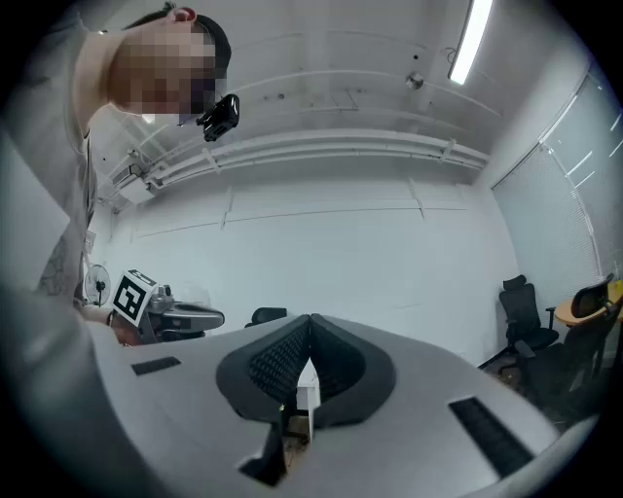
[request] Answer this for the image: the point at (x=267, y=163) closer to the camera than the point at (x=315, y=242)?
[reply] No
[request] Would you say the point at (x=243, y=162) sits under 300 cm away from the camera?
[reply] Yes
[request] Distance of the point at (x=231, y=139) relative to the point at (x=420, y=297) (centimetres)?
[reply] ~273 cm
[request] Depth to the point at (x=347, y=248), please. Report lengths in centimetres.
[reply] ~147 cm
[request] Does the point at (x=231, y=139) fall at a range of less than 100 cm from the camera?
[reply] No
[request] How far apart are the point at (x=347, y=248) and the point at (x=243, y=162) in real space, point to point (centimetres)?
[reply] ~156 cm
[request] Report the depth value at the point at (x=311, y=118). Report lengths in centimetres.
[reply] ~136 cm
[request] Depth to the point at (x=420, y=297), please. Report lengths in centimetres.
[reply] ~125 cm
